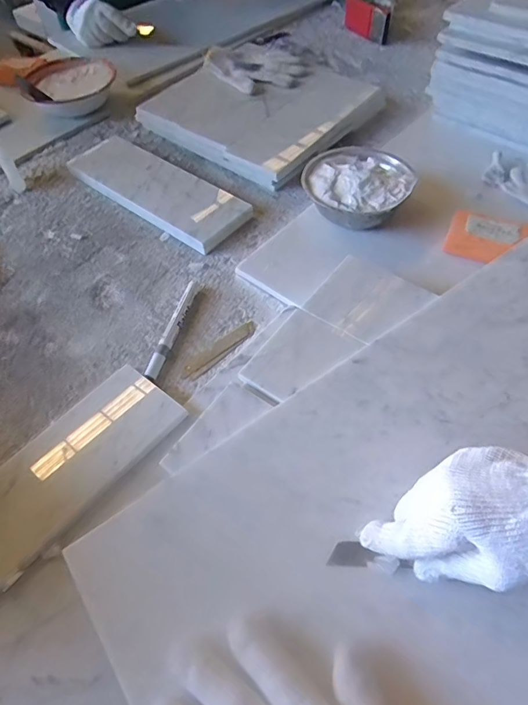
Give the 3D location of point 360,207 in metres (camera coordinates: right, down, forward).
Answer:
(0.122, -0.185, 0.591)

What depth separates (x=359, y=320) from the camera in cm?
48.0

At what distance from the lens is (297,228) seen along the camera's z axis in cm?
61.9

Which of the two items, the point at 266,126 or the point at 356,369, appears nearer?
the point at 356,369

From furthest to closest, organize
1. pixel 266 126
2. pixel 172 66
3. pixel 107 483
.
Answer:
pixel 172 66
pixel 266 126
pixel 107 483

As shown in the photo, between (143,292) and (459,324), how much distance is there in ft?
1.235

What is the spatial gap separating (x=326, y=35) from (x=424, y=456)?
3.229ft

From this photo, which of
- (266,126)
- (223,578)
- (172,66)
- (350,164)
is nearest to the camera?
(223,578)

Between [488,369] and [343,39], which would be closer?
[488,369]

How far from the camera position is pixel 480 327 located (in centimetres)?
46.2

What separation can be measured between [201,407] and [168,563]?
0.178 metres

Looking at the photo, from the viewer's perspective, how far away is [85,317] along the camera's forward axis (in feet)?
1.880

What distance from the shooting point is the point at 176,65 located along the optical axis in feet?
2.953

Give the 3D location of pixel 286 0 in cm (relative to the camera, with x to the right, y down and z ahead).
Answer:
(5.3, -84.3, 111.2)

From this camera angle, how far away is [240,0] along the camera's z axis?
112.0 centimetres

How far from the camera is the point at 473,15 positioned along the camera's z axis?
2.098ft

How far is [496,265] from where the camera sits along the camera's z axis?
0.504 m

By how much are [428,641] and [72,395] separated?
0.400 meters

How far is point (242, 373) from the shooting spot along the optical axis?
45.2 cm

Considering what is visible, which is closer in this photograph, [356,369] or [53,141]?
[356,369]

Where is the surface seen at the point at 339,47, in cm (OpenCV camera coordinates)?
(15.6, -63.2, 96.3)

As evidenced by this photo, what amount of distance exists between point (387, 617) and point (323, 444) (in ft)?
0.431

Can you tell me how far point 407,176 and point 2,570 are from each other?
624mm
